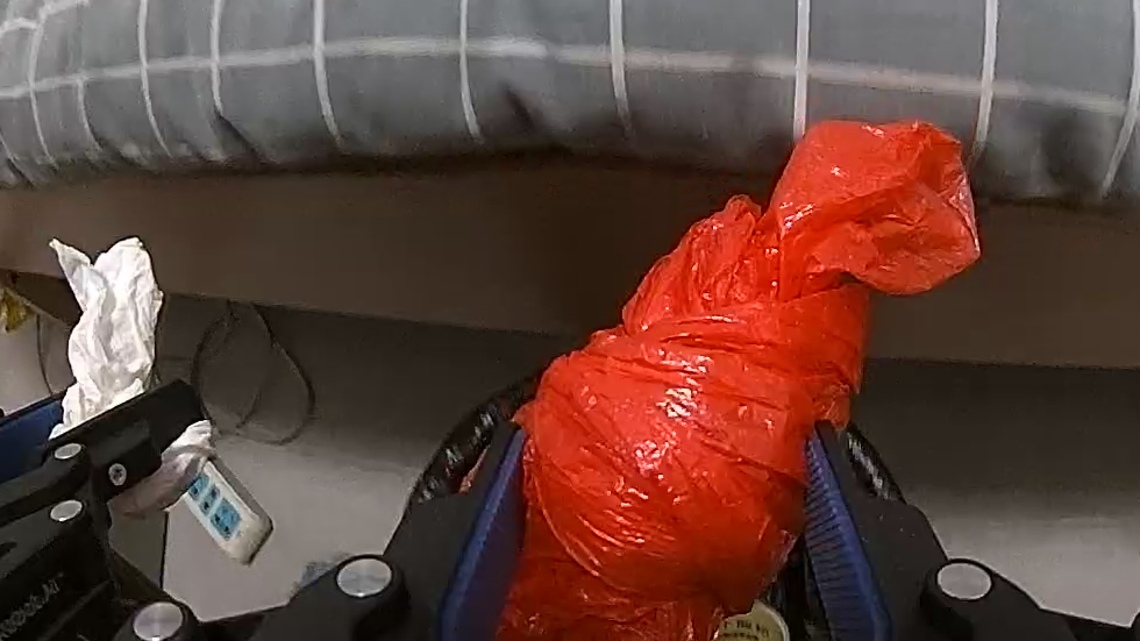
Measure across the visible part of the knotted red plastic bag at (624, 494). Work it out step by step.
True size ≈ 4.4 cm
Edge pixels: (524, 445), (778, 569)
Size in pixels = √((778 - 524)² + (569 - 445)²) = 283 px
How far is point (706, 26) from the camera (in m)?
0.18
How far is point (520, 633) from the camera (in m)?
0.10
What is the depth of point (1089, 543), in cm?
53.5
